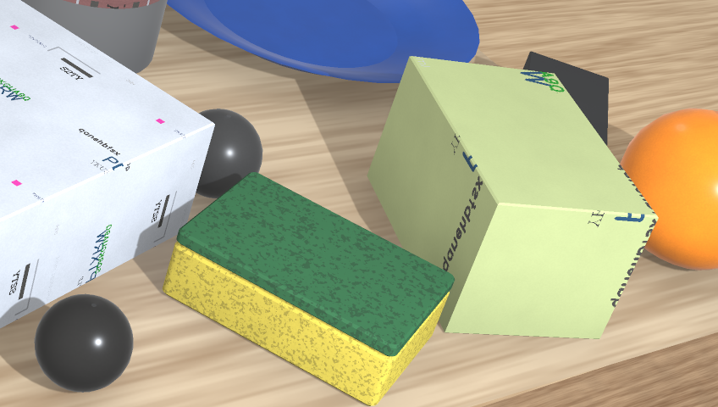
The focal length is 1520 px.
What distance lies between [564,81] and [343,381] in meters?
0.276

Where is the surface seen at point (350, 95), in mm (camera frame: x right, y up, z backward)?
(-5, 57, -801)

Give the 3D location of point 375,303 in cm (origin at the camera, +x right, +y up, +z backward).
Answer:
(0.6, -3.9, -59.5)

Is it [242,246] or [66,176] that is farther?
[242,246]

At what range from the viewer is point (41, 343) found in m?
0.537

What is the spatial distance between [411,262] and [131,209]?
116 millimetres

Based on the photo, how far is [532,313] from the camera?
0.657 metres

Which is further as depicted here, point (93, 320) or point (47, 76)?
point (47, 76)

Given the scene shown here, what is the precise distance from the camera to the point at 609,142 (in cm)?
85.1

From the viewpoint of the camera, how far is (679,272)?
750mm

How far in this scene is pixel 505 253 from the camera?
2.071 feet

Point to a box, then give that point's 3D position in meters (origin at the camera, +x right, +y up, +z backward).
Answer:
(509, 199), at (0.061, 0.002, -0.618)

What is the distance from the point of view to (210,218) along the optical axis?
61.0 centimetres

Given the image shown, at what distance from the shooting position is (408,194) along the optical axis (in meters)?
0.692

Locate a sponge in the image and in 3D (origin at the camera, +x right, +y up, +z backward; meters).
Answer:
(308,286), at (-0.020, -0.032, -0.592)

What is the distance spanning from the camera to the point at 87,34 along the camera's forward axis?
720 mm

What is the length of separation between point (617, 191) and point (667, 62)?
33.8 centimetres

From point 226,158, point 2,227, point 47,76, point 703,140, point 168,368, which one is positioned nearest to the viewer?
point 2,227

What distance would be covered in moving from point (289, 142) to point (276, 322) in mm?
167
